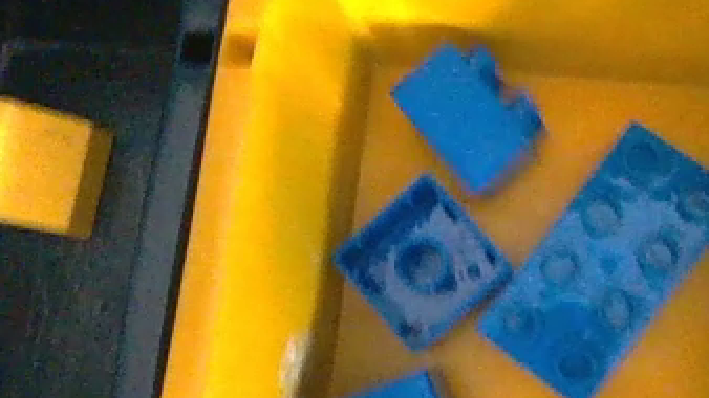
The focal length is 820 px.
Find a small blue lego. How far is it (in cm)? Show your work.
Pixel: (577, 304)
Edges: (529, 367), (689, 160)
Size in pixels = sqrt((689 - 529)^2 + (367 - 160)^2) = 262 px
Physical size: about 6.2 cm
Distance = focal length * physical size / size in pixels = 820 * 6.2 / 262 = 19.4 cm
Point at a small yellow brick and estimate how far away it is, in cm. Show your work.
Pixel: (24, 164)
Edges: (10, 225), (33, 106)
Size in pixels = sqrt((33 - 10)^2 + (225 - 106)^2) = 121 px
Physical size: about 3.3 cm
Distance = focal length * physical size / size in pixels = 820 * 3.3 / 121 = 22.4 cm
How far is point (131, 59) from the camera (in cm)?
24.9
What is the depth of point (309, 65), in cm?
17.9
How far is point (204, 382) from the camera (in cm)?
14.7
